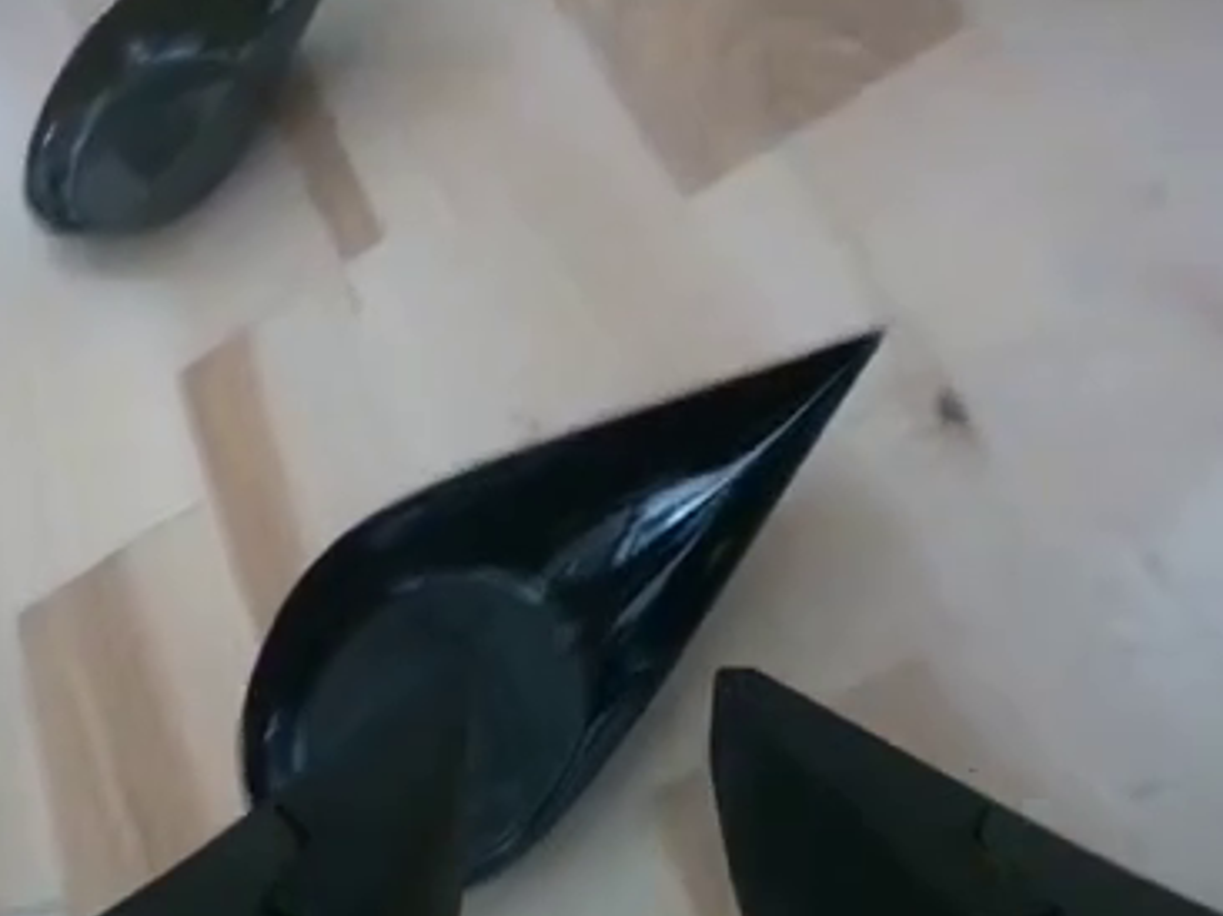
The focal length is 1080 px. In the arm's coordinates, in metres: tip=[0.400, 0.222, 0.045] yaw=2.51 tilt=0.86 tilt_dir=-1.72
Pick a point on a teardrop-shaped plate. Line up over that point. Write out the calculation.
Teardrop-shaped plate: pixel (522, 586)
Where the gripper would land: (698, 756)
Offset right in the image ≈ -0.014 m
Offset up in the image ≈ 0.019 m
Image right, in the arm's axes = (cos(yaw), sin(yaw)) = (cos(2.51), sin(2.51)) = (-0.807, 0.590)
Image up, in the arm's axes = (-sin(yaw), cos(yaw)) = (-0.590, -0.807)
Move = offset right × image right + offset up × image up = -0.014 × (-0.807, 0.590) + 0.019 × (-0.590, -0.807) = (0.000, -0.024) m
Goal = tip + move = (0.400, 0.222) + (0.000, -0.024) = (0.400, 0.198) m
Distance to move = √(0.000² + (-0.024)²) = 0.024 m
Lined up to begin with (within 0.02 m)? 0.024 ≥ 0.02, so no
